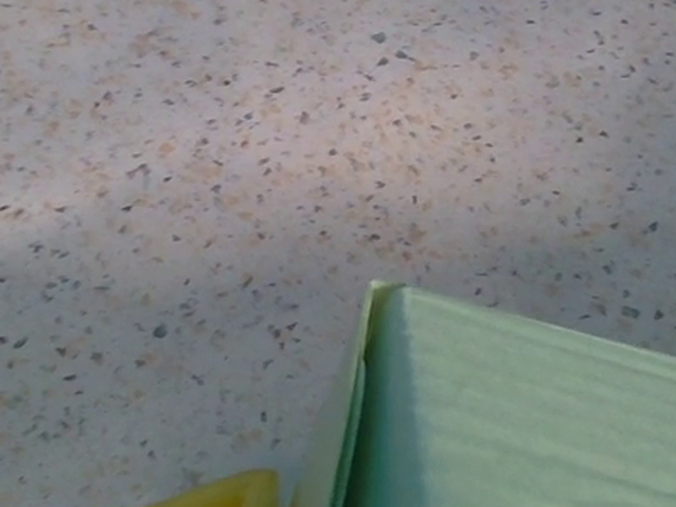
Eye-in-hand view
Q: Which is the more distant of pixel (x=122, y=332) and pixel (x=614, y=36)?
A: Pixel (x=614, y=36) is deeper.
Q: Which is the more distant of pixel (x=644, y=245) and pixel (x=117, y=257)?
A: Pixel (x=644, y=245) is deeper.
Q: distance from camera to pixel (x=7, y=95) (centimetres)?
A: Close to 17.1 cm.
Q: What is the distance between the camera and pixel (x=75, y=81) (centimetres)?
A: Estimated at 17.6 cm.
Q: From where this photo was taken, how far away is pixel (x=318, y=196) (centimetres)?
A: I'd say 17.6 cm.
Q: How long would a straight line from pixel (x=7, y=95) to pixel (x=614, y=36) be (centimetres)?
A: Somewhere around 18.6 cm.
